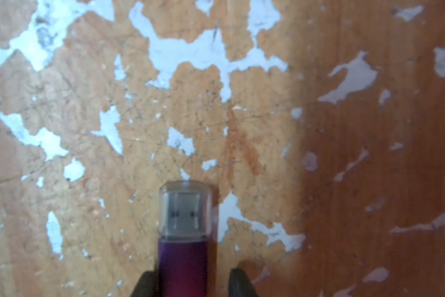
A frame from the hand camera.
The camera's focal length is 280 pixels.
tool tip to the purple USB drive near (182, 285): 0.2 inches
